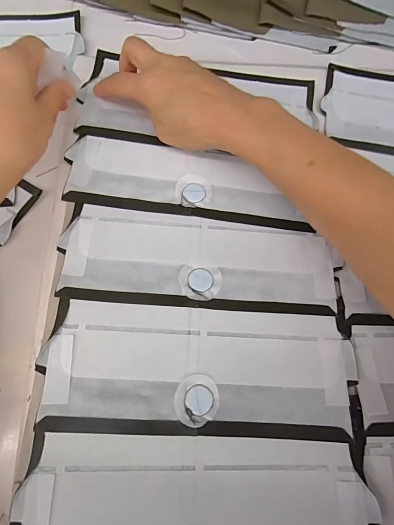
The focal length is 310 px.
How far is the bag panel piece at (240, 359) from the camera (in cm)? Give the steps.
Edges: (40, 357), (356, 378)
Actual size ≈ 24.9 cm
Size in pixels = √((356 - 40)² + (378 - 357)²) = 317 px
Depth = focal length × actual size / size in pixels = 310 × 24.9 / 317 = 24.4 cm
